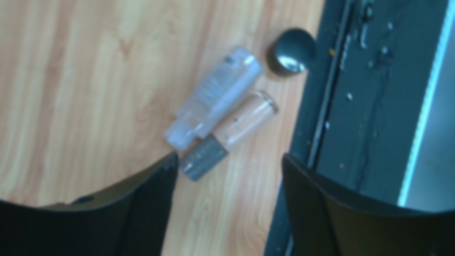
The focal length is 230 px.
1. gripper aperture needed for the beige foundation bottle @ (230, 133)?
approx. 2.9 centimeters
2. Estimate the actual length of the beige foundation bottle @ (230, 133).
approx. 11.5 centimeters
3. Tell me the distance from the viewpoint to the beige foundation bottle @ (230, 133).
approx. 23.1 centimeters
